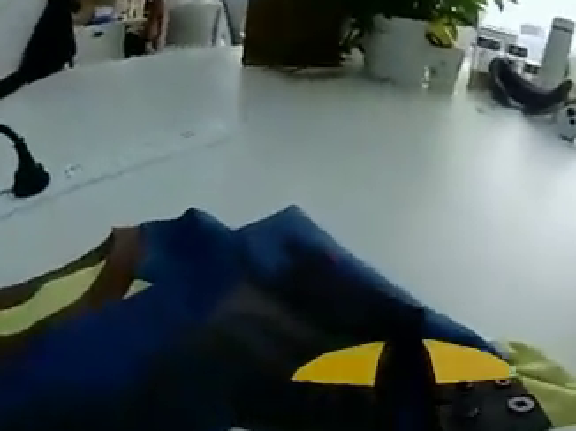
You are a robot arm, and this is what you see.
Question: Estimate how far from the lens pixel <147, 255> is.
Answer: It's 19.7 cm away.

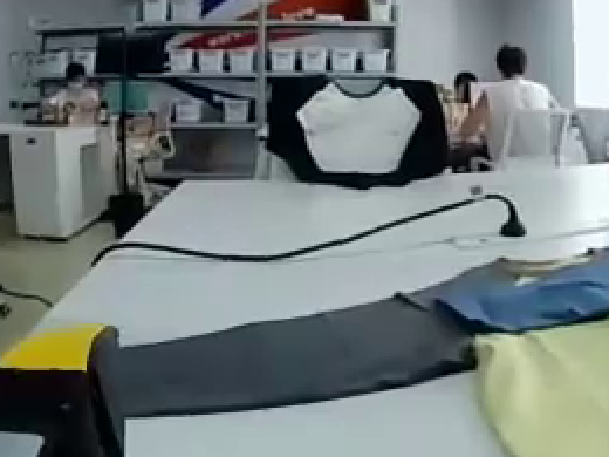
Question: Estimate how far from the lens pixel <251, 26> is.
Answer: It's 507.4 cm away.

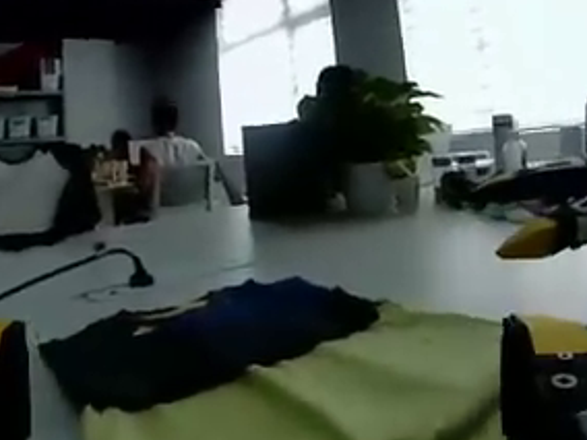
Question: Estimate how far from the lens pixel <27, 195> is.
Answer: It's 104.6 cm away.

